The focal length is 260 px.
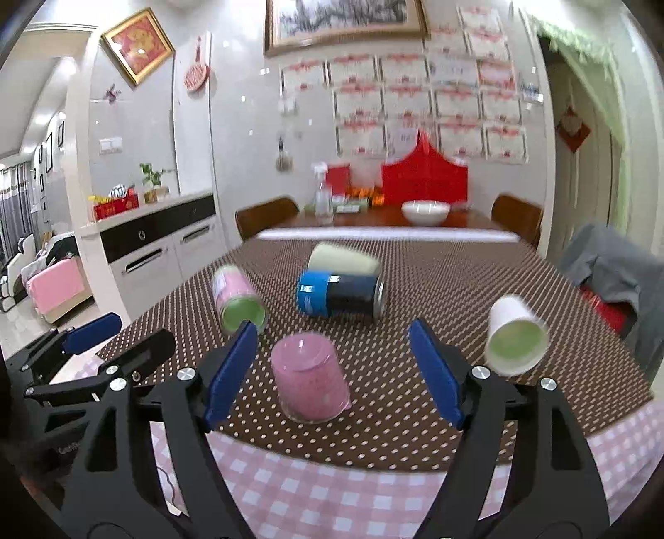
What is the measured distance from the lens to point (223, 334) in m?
0.338

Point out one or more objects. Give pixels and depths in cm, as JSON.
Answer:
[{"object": "white paper cup", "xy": [515, 338], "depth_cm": 22.7}, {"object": "brown polka-dot tablecloth", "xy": [394, 398], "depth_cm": 22.3}, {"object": "pink translucent cup", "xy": [309, 383], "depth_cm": 19.0}]

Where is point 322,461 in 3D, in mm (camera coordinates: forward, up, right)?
(160, -168, -9)

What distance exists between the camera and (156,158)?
1.343 m

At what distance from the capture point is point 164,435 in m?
0.168

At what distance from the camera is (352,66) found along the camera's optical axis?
3.694ft

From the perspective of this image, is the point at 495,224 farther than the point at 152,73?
No

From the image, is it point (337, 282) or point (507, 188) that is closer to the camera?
point (337, 282)

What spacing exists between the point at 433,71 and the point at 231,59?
1.257 metres

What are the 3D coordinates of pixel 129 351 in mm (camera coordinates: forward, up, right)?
(92, -48, -102)

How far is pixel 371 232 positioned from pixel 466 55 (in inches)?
48.53

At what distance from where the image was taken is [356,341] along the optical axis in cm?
31.6

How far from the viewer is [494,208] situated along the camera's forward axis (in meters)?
1.084

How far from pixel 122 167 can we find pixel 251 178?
0.861m

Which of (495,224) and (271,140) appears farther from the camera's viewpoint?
(271,140)

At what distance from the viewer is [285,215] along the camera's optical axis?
45.61 inches

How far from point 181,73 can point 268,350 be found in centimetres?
201.5

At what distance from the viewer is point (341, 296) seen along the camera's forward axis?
33.1 cm
